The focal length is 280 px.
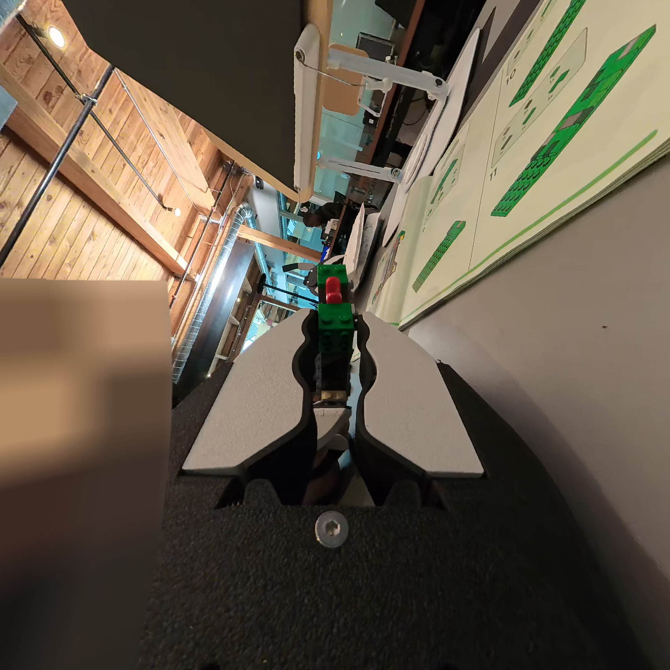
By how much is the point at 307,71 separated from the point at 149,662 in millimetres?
399

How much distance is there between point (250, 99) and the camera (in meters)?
0.375

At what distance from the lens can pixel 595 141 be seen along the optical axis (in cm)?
9.4

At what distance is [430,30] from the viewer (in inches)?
47.82

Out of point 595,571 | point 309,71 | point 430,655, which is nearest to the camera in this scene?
point 430,655

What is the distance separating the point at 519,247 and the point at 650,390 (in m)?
0.074

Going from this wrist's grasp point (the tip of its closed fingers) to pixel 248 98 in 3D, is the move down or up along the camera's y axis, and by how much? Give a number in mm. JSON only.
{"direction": "up", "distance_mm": 307}

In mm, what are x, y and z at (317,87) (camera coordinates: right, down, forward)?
(-20, -275, 312)

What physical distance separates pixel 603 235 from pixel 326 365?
124 millimetres

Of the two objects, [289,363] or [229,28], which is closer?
[289,363]

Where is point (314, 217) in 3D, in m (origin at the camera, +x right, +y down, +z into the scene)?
(-0.279, -1.582, 3.776)

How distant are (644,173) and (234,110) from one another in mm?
500

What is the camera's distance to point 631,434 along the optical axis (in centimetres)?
6.2

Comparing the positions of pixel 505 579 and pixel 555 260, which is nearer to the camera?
pixel 505 579

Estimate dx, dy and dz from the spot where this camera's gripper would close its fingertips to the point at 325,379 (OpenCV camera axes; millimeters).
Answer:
(-6, 37, 28)

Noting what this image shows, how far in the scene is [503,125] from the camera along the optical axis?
0.169m

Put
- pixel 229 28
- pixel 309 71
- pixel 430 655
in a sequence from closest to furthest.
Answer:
pixel 430 655 < pixel 309 71 < pixel 229 28

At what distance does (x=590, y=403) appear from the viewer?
72 mm

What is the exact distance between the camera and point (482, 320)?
0.428 ft

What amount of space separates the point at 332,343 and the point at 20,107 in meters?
3.153

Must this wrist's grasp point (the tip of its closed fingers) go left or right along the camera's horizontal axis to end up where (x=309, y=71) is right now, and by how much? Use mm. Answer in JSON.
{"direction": "left", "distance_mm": 26}

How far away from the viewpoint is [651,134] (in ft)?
0.246

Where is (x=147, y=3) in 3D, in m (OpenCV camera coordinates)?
(-0.228, -0.405, 0.343)

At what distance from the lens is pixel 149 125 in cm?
345.7

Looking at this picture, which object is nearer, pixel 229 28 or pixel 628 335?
pixel 628 335

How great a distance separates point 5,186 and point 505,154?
3.646 m

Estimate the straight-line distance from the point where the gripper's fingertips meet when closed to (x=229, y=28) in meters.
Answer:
0.384
